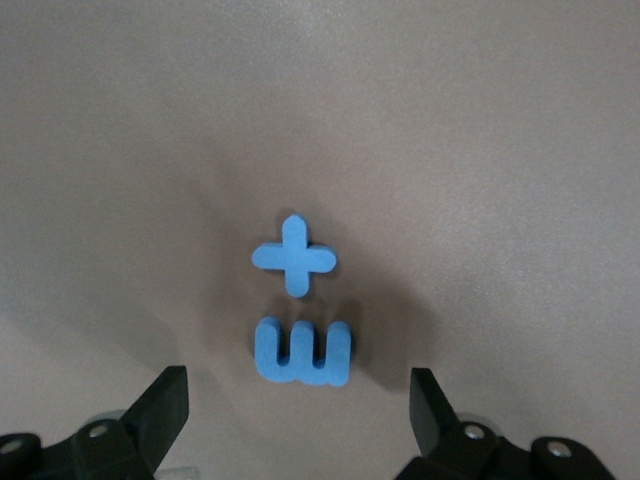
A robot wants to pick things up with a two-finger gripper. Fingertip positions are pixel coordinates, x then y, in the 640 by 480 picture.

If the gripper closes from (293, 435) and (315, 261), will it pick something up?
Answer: No

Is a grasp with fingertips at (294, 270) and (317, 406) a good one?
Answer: No

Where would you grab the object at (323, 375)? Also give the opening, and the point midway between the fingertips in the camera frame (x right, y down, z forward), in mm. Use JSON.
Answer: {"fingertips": [[225, 353], [385, 343]], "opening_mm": 63, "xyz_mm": [-7, 41, 152]}

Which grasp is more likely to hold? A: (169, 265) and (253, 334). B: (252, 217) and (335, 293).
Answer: B

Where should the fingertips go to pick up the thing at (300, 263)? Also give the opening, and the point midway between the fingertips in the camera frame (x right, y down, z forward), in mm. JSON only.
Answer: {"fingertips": [[242, 205], [346, 302]], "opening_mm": 53, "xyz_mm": [-10, 4, 144]}

